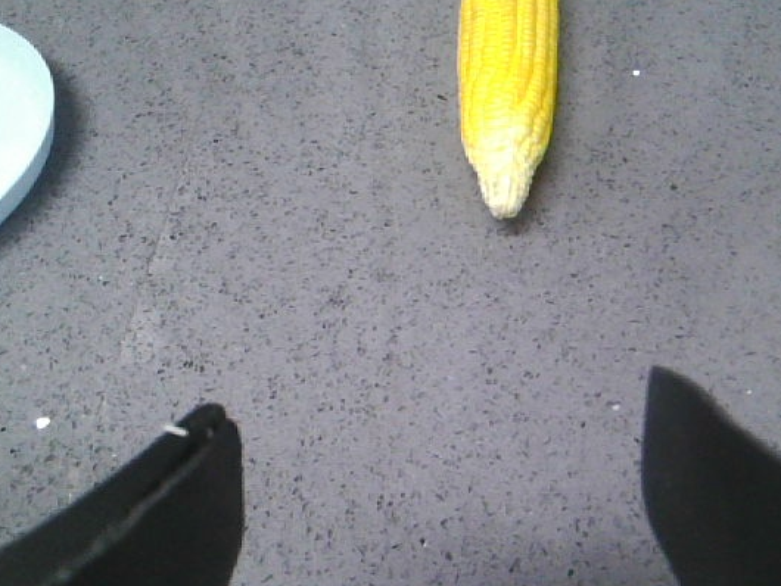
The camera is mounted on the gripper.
Along the horizontal axis, is the gripper to the left of the corn?
Answer: Yep
Is the plate seen at (x=11, y=89) sitting left or right of the corn in the photo?
Answer: left
Avoiding the plate seen at (x=11, y=89): gripper up or down in frame?
Answer: down
